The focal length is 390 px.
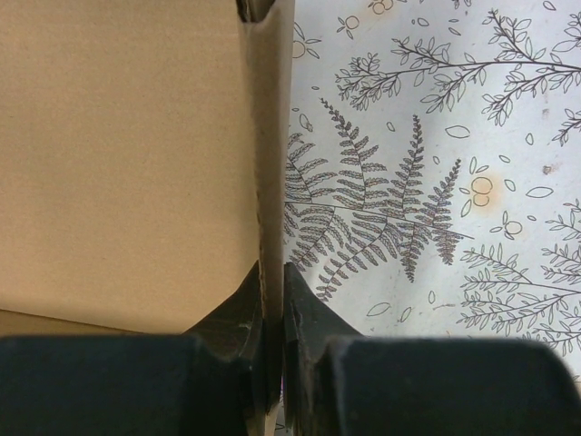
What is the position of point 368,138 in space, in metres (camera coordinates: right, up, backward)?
(0.036, 0.037, -0.186)

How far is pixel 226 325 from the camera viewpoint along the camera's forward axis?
8.4cm

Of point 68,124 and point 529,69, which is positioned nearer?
point 68,124

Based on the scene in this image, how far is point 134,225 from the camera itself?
163mm

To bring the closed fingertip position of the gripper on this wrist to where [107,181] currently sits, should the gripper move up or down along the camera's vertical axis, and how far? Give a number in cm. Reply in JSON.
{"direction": "up", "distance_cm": 3.5}

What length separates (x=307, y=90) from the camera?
0.614 ft

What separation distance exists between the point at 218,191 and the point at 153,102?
0.039 meters

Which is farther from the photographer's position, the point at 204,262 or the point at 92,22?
the point at 204,262

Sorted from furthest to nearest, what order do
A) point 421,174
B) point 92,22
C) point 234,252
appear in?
point 421,174 > point 234,252 > point 92,22

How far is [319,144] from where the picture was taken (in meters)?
0.190

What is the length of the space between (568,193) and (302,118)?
4.89 inches

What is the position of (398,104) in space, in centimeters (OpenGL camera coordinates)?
(4.9, 5.2, -18.2)

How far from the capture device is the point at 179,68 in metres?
0.131

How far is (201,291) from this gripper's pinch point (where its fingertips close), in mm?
46

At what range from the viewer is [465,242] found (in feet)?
0.613

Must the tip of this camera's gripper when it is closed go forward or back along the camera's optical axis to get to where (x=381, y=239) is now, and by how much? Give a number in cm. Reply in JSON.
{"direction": "forward", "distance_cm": 4.4}

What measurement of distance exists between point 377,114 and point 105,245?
13.7cm

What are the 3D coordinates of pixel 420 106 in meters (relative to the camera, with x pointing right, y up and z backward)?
(0.059, 0.051, -0.181)

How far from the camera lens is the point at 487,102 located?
176 millimetres

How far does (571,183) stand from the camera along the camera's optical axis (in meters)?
0.176

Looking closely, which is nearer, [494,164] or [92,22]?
[92,22]

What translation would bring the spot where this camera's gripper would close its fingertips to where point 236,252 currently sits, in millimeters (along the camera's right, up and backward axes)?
(-17, 6, -13)

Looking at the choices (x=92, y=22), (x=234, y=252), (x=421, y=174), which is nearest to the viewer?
(x=92, y=22)

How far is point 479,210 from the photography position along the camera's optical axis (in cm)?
18.4

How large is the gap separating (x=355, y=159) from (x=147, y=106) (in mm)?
97

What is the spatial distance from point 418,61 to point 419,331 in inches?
5.07

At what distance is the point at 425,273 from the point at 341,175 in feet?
0.205
